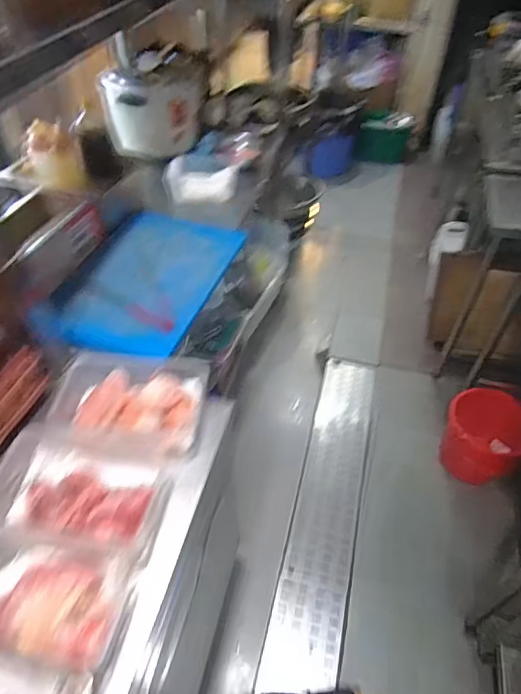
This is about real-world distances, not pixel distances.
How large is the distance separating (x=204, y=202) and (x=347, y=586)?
4.107ft

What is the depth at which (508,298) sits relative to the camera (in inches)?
61.59

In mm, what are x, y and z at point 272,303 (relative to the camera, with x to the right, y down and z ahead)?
(48, -179, 1900)

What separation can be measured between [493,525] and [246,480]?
0.839 meters

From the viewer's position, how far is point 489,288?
5.299 ft

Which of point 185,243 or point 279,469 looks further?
point 279,469

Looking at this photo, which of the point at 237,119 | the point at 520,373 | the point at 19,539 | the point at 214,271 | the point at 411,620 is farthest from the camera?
the point at 237,119

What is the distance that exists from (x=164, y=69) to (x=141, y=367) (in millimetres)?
1121

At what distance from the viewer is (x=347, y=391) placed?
1.966 meters

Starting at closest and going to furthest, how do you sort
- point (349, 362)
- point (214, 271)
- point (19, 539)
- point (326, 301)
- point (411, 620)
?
point (19, 539)
point (214, 271)
point (411, 620)
point (349, 362)
point (326, 301)

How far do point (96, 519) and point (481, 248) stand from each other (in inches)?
58.63

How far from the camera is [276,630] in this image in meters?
1.366

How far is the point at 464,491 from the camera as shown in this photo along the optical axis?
1.645 m

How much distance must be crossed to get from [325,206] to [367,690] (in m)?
2.197

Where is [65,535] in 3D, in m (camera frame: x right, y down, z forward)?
(-0.287, 0.279, 0.686)

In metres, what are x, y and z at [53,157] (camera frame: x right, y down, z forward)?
(-0.529, -0.485, 1.189)

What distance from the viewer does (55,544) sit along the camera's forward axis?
2.268 feet

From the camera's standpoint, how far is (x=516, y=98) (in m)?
1.724

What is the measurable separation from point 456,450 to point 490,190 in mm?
918

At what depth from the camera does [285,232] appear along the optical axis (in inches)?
78.67

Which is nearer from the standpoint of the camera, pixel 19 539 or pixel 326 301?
pixel 19 539

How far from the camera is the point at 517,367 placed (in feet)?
5.143
